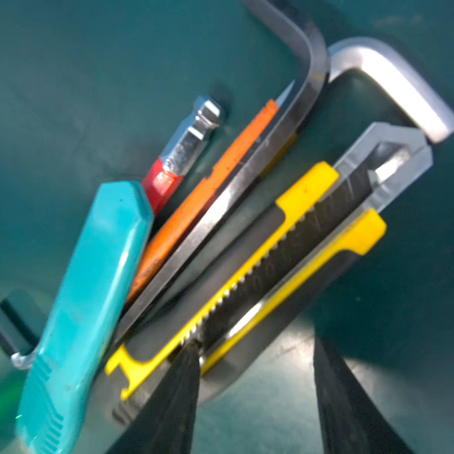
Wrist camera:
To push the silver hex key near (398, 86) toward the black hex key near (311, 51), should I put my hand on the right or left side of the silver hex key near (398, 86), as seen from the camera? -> Right
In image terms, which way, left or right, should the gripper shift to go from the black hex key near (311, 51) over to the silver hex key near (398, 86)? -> Right
